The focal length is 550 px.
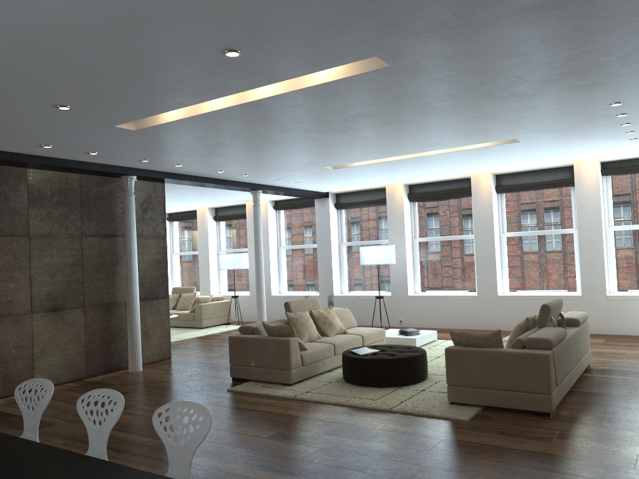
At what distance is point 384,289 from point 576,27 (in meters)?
8.91

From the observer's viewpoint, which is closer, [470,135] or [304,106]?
[304,106]

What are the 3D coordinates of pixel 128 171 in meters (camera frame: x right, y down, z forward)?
(-2.78, -0.99, 8.04)

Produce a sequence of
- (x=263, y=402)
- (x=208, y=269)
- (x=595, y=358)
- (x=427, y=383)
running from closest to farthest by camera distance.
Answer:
(x=263, y=402) < (x=427, y=383) < (x=595, y=358) < (x=208, y=269)

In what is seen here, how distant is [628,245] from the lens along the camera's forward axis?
31.4ft

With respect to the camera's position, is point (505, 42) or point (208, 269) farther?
point (208, 269)

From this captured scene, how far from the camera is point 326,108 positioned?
533 centimetres

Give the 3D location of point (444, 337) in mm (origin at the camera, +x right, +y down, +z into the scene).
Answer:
(2273, 1775, 10056)

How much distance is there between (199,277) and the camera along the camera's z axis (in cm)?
1483

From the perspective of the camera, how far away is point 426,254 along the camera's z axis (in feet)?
38.1

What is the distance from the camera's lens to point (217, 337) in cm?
1134

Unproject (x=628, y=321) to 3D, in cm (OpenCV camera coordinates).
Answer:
(518, 138, 928)

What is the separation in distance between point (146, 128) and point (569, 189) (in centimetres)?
773

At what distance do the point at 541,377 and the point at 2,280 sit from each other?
6.30 metres

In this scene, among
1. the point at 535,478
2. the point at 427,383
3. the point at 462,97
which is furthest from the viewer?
the point at 427,383

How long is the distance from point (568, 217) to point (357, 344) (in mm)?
4913

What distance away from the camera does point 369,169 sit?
939 cm

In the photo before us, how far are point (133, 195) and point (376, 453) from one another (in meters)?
5.56

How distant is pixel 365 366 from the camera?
6459 millimetres

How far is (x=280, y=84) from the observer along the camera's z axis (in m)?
4.80

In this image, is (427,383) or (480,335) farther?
(427,383)

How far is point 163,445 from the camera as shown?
15.7 feet

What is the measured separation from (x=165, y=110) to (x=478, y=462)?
4004 mm
